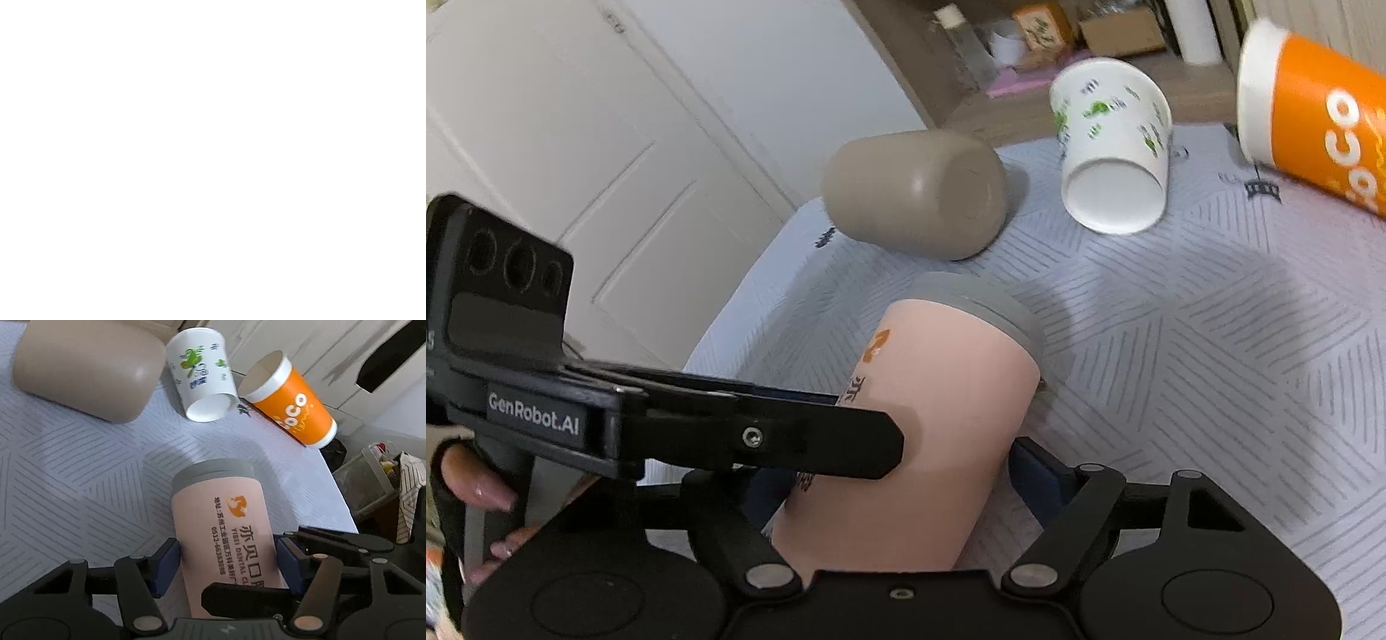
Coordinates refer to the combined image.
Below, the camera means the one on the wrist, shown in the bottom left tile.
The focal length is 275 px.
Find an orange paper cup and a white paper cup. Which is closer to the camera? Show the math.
Orange paper cup: at (291, 407), depth ≈ 33.1 cm
White paper cup: at (202, 374), depth ≈ 24.0 cm
Comparison: 24.0 < 33.1
Answer: white paper cup
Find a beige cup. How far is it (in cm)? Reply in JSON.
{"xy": [83, 363], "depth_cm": 15.1}
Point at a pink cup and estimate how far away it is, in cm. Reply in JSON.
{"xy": [223, 532], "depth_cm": 14.0}
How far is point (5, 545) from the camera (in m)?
0.117
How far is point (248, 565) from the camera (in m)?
0.135
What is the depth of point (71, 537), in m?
0.148
